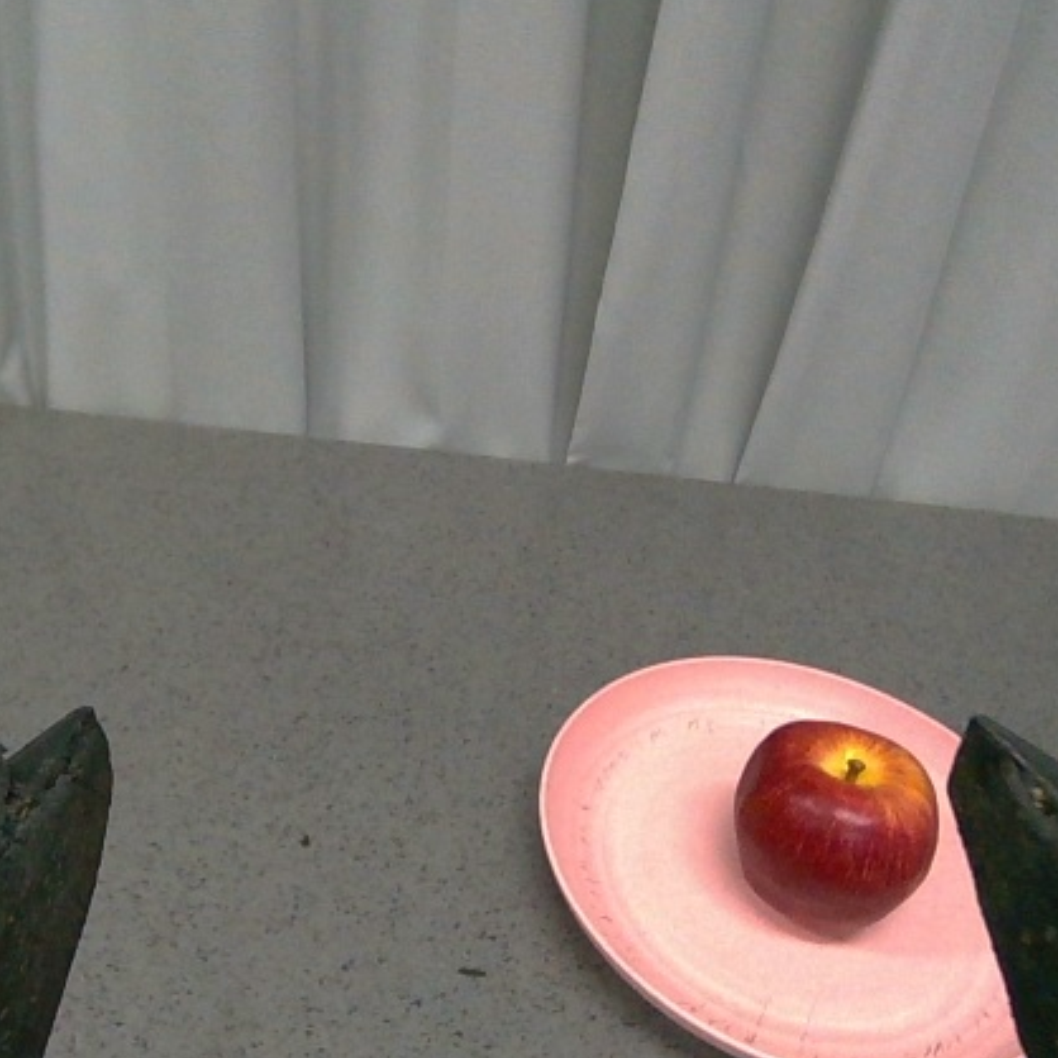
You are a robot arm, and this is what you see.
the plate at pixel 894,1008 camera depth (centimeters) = 39.1
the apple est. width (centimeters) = 7.5
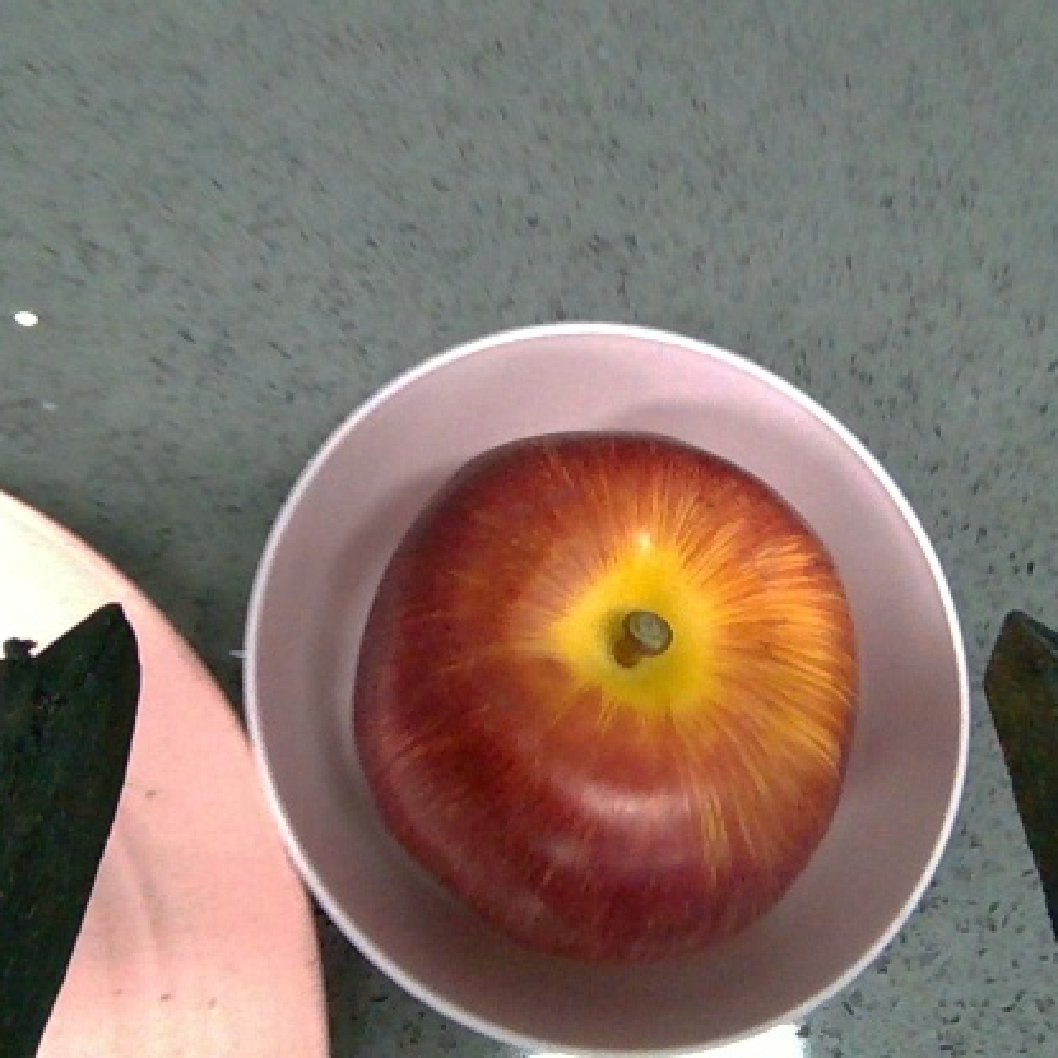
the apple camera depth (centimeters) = 13.7
